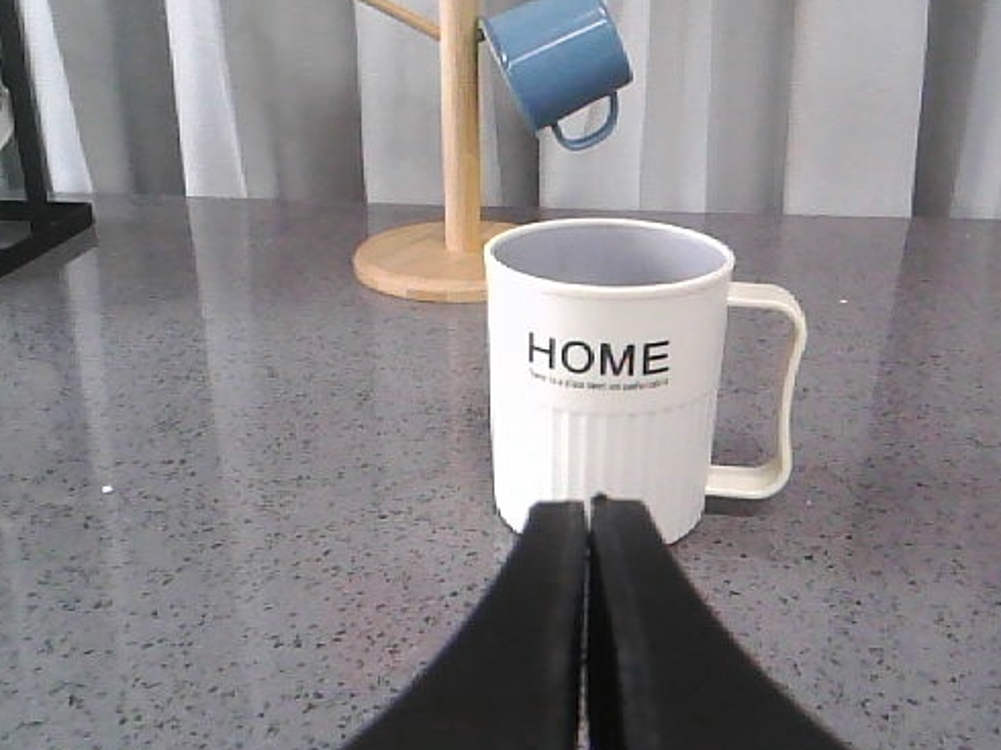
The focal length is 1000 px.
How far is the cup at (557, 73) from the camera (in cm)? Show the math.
True size ≈ 6.7 cm
Edges: (514, 93), (622, 45)
Size in pixels = √((622 - 514)² + (93 - 45)²) = 118 px
Distance from the camera = focal length × true size / size in pixels = 1000 × 6.7 / 118 = 56.8 cm
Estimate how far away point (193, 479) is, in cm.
38.0
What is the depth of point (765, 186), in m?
0.772
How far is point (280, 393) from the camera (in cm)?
44.9
